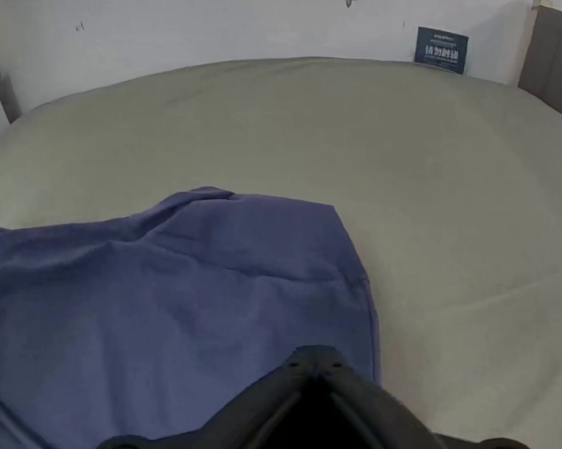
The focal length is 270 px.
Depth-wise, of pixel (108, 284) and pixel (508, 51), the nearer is pixel (108, 284).
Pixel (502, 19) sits 50.3 centimetres from the camera.
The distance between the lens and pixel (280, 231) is 18.9 centimetres.
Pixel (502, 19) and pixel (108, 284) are 112.8 centimetres apart.
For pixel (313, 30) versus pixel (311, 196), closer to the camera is pixel (311, 196).
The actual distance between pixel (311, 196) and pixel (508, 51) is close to 95.8 centimetres.
